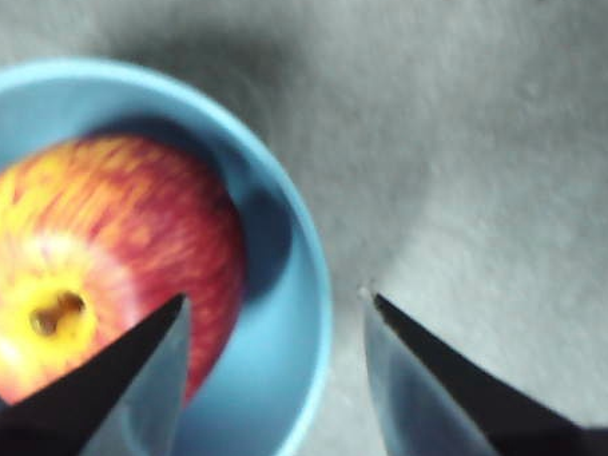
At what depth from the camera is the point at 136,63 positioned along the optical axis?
193 millimetres

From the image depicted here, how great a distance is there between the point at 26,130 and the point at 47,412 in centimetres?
10.6

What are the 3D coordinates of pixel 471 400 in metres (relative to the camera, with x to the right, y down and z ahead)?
(0.024, 0.025, 0.089)

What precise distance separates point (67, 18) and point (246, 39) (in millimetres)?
60

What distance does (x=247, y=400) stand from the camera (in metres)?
0.185

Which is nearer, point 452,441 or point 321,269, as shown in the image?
point 452,441

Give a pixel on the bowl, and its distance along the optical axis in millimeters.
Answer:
(305,261), 165 millimeters

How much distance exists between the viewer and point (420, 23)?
185mm

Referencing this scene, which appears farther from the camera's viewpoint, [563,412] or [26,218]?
[563,412]

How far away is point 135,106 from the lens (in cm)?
16.0

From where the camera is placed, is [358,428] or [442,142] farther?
[358,428]

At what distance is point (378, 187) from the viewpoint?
0.195m

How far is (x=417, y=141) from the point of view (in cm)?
19.1

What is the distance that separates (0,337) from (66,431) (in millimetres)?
86

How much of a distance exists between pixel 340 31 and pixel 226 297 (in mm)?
91

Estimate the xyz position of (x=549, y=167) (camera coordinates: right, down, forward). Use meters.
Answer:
(0.076, -0.019, 0.190)

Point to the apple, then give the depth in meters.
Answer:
(99, 266), 0.139 meters

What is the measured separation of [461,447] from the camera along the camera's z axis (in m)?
0.086

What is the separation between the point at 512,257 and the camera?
19.6cm
